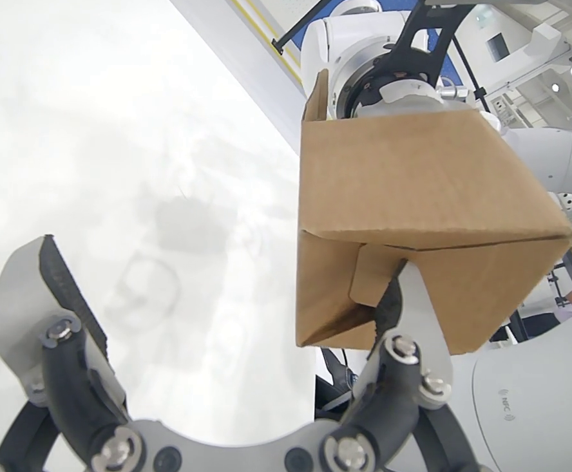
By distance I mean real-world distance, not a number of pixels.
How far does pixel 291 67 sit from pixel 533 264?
3212 mm

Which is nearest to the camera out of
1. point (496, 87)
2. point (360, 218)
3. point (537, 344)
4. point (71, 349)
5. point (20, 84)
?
point (71, 349)

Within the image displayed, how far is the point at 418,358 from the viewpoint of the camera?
8.8 centimetres

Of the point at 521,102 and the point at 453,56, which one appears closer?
the point at 453,56

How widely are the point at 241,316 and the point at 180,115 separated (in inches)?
11.34

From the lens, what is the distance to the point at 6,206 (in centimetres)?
20.1

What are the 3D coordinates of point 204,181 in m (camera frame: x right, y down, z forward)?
(-0.110, -0.075, 0.411)

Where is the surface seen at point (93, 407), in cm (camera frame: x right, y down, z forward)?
(-4.1, 3.7, 5.9)

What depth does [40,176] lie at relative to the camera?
9.08 inches

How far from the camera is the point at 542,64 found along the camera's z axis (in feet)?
14.593

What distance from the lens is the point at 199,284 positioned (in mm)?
336

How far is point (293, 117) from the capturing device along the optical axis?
2.520m

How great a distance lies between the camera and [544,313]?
3.980 m

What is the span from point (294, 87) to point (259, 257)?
267.4 centimetres

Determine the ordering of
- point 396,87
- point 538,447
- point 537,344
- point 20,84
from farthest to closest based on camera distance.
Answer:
point 537,344 → point 538,447 → point 20,84 → point 396,87

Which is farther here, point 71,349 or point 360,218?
point 360,218

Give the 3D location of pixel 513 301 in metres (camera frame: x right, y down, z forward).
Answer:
(0.087, 0.025, 0.127)

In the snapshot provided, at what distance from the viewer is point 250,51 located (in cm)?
237.0

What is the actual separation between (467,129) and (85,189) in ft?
0.945

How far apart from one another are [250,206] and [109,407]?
1.404 ft

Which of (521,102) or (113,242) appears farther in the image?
(521,102)

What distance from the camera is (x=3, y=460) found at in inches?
2.20

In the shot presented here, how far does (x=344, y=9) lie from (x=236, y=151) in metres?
0.259
